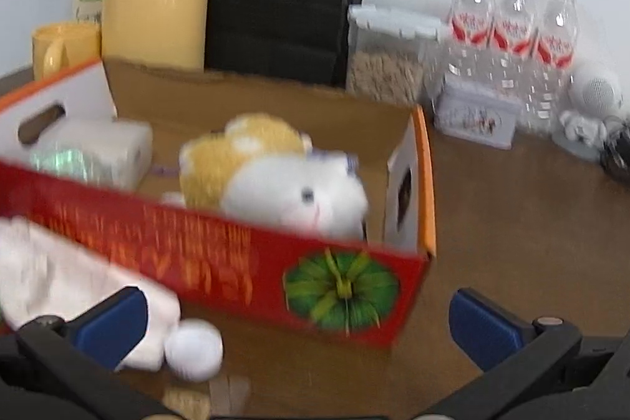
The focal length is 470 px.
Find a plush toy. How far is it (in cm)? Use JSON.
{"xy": [256, 171], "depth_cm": 26.4}
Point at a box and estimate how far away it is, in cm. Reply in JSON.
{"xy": [218, 261], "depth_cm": 23.8}
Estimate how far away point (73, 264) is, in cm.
23.2
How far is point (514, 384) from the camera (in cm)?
6.5
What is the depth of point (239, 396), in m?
0.21
